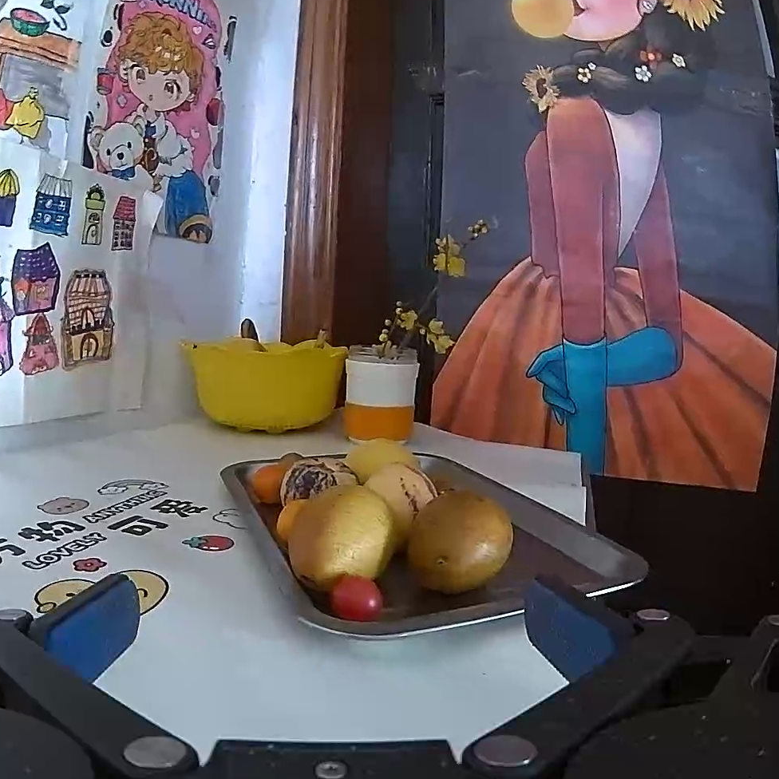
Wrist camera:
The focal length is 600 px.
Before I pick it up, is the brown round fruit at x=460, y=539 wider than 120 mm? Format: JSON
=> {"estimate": false}
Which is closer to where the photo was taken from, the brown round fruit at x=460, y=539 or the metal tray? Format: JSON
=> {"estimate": "brown round fruit"}
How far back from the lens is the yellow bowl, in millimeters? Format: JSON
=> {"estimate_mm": 651}
